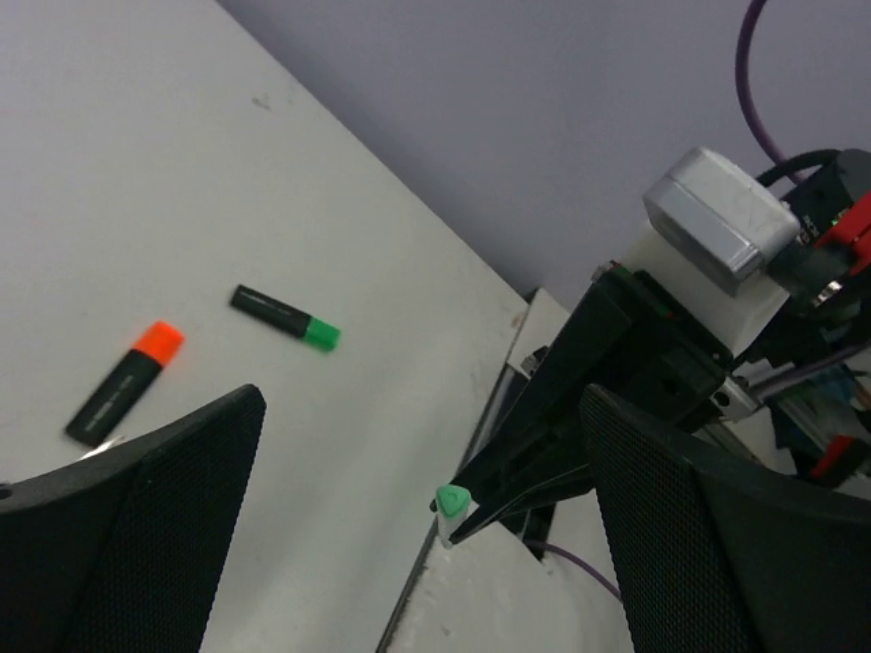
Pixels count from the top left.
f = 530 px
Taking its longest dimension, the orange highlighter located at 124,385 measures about 107 millimeters.
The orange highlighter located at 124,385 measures 27 millimeters across.
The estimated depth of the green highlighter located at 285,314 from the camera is 491 millimeters.
